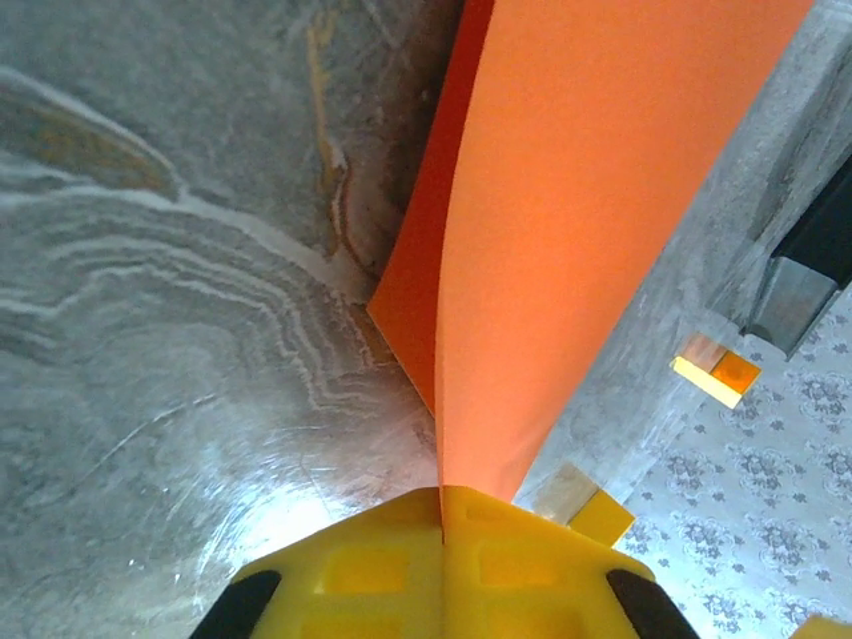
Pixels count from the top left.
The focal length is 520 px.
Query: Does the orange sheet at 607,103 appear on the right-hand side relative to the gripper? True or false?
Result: true
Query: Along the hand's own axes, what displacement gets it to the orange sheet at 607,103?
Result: right by 2.8 cm, up by 6.7 cm and forward by 2.6 cm
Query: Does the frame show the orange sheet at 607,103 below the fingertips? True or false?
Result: false
